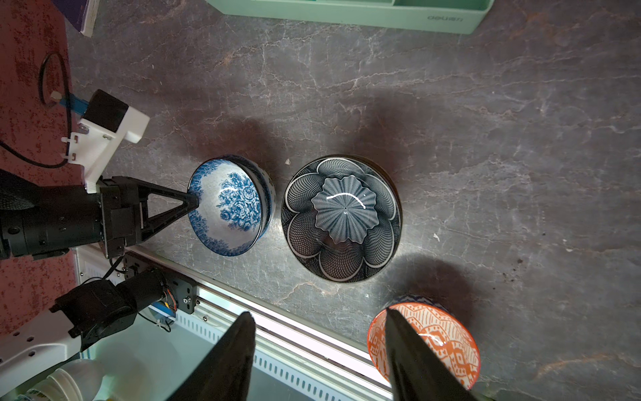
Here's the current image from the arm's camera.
What depth does the camera see the spot at (460, 141) at?
A. 38.0 cm
B. 25.5 cm
B
What distance separates the spot at (543, 72) from the camera?
A. 7.6 cm
B. 22.1 cm
C. 15.5 cm
D. 10.9 cm
B
Length of the straight line joining the spot at (107, 99) and the spot at (215, 155)?
A. 34.6 cm
B. 16.1 cm
B
Where along the depth axis is the spot at (215, 155), counting from the camera?
A. 24.0 cm
B. 37.2 cm
B
Does the spot at (107, 99) or the spot at (376, 50) sit farther from the camera?
A. the spot at (107, 99)
B. the spot at (376, 50)
B
Distance of the spot at (303, 122) from the lens?
A. 6.6 cm
B. 14.4 cm
C. 31.3 cm
C
How far does the spot at (264, 255) lie from the point of view of this shot?
A. 174.5 cm
B. 81.1 cm
C. 375.4 cm
D. 37.7 cm
D
